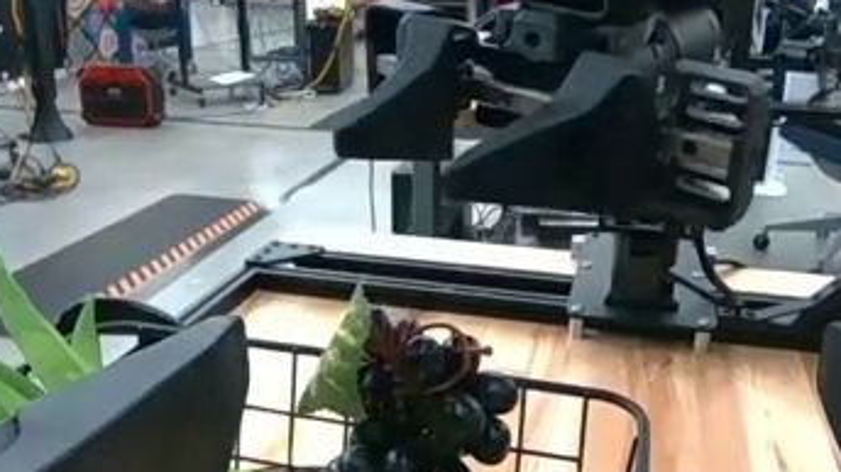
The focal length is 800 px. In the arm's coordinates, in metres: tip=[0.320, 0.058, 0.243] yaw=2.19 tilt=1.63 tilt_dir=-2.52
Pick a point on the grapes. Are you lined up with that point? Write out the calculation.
Grapes: at (414, 421)
Where the gripper would land if it went straight down: below the picture
Gap right in the picture ≈ -0.036 m
Gap up in the picture ≈ 0.194 m
Picture right, in the arm's axes = (cos(yaw), sin(yaw)) = (cos(2.19), sin(2.19)) = (-0.580, 0.814)
Picture up, in the arm's axes = (-sin(yaw), cos(yaw)) = (-0.814, -0.580)
Move = gap right × picture right + gap up × picture up = -0.036 × (-0.580, 0.814) + 0.194 × (-0.814, -0.580) = (-0.137, -0.142) m
Goal = tip + move = (0.320, 0.058) + (-0.137, -0.142) = (0.183, -0.084) m
Length of the move = √((-0.137)² + (-0.142)²) = 0.197 m
Lined up (within 0.02 m)? 0.197 ≥ 0.02, so no
